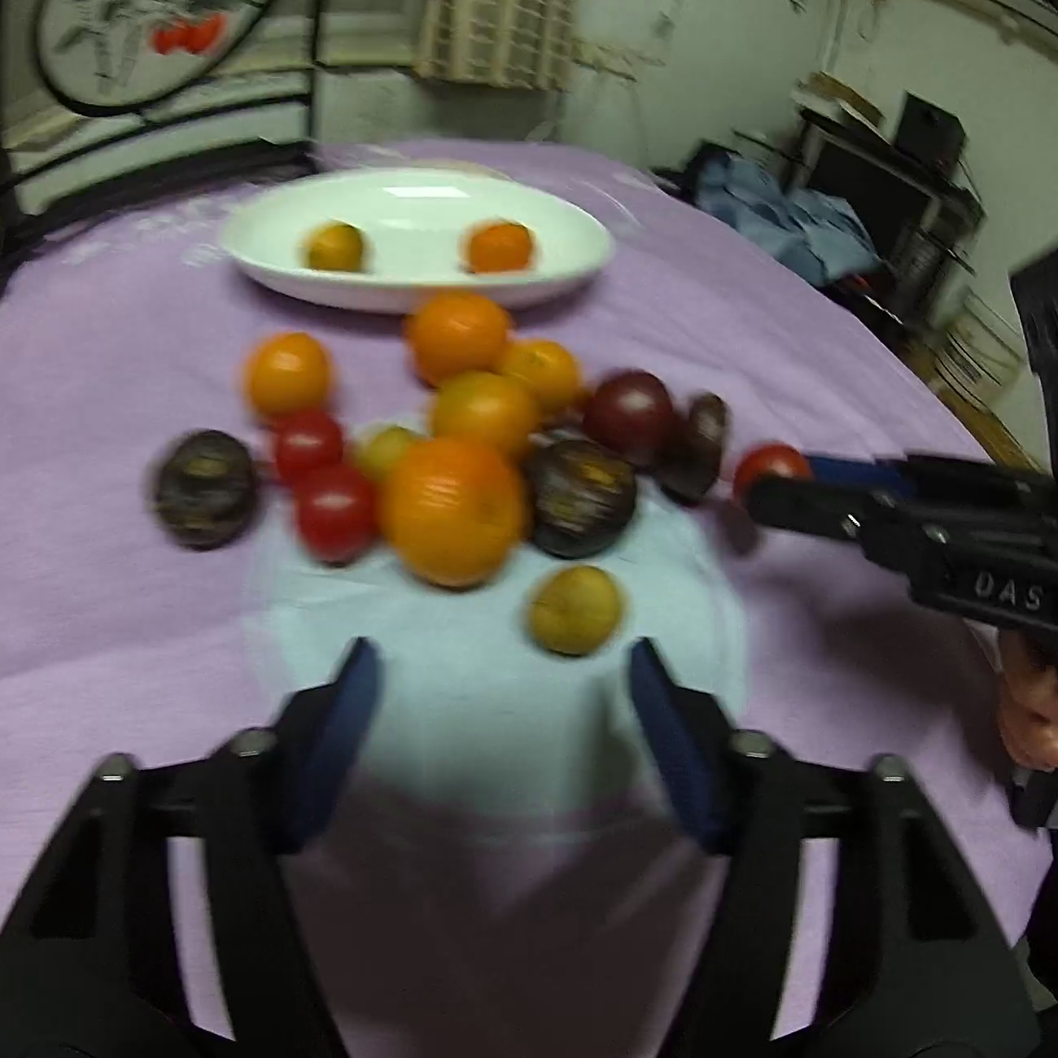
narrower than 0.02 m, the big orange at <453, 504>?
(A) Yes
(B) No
(B) No
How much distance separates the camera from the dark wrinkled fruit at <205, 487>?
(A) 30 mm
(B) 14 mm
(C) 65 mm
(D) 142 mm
(D) 142 mm
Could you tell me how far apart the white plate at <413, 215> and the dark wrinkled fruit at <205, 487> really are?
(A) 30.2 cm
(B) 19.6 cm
(A) 30.2 cm
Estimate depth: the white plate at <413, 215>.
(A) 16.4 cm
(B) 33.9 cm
(B) 33.9 cm
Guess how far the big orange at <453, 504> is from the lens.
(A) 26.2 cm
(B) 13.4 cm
(B) 13.4 cm
